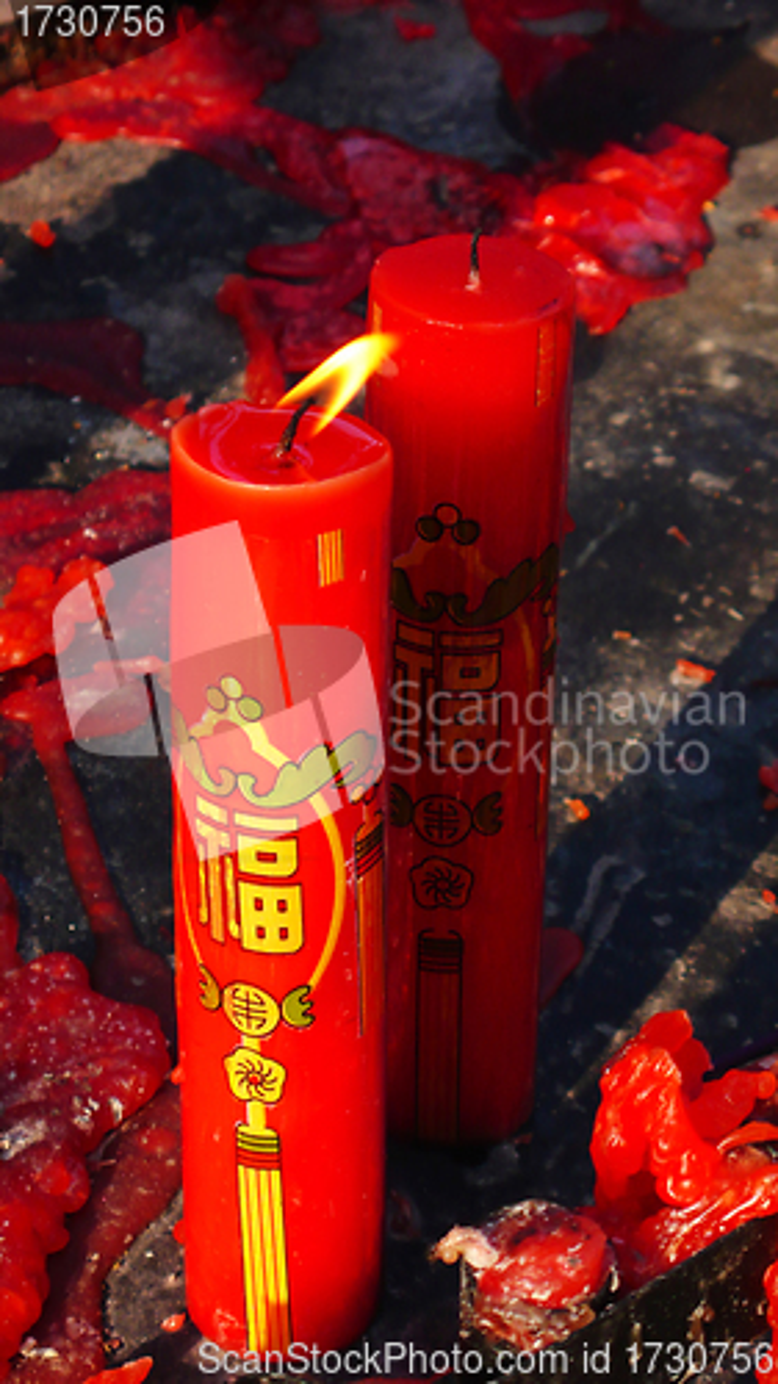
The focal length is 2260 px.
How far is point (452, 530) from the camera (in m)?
0.54
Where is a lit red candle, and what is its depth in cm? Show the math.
Location: (281, 870)
Edges: (281, 413), (281, 1343)
Apparent size = 1343 - 413 = 930 px
Real size ≈ 21.0 cm
Distance = focal length · real size / apparent size = 2260 · 21.0 / 930 = 51.0 cm
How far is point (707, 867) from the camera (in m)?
0.74
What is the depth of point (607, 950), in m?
0.70
